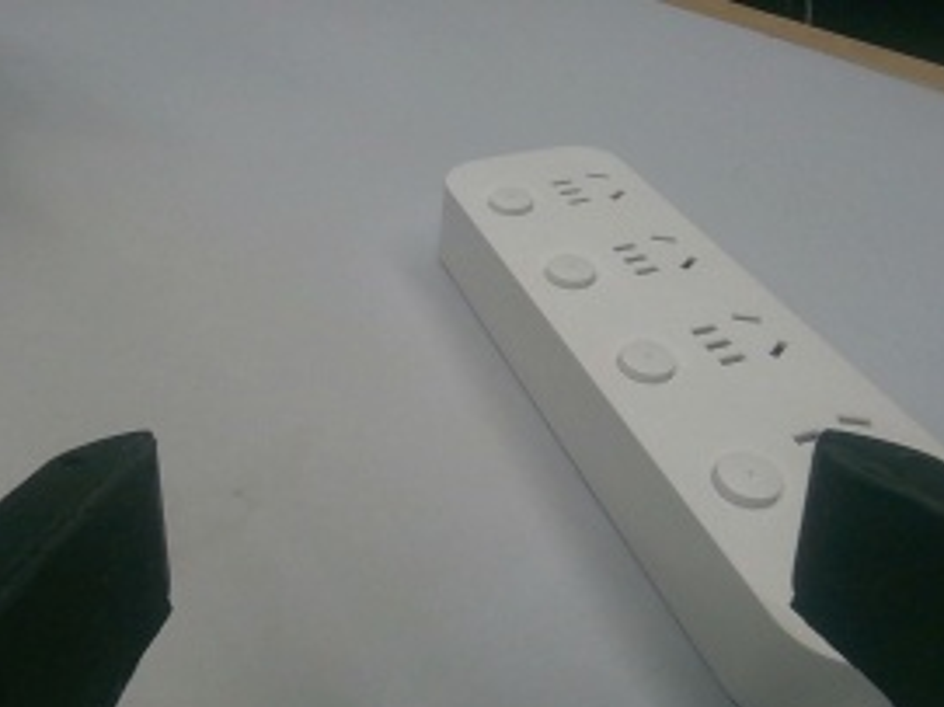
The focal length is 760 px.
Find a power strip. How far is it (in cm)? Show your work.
Location: (691, 388)
Opposite edges: (611, 511), (837, 360)
Apparent size = sqrt((837 - 611)^2 + (511 - 360)^2) = 272 px
True size: about 7.1 cm
Distance from the camera = focal length * true size / apparent size = 760 * 7.1 / 272 = 19.8 cm
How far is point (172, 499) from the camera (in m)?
0.201
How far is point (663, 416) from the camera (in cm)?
18.1
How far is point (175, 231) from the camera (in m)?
0.292
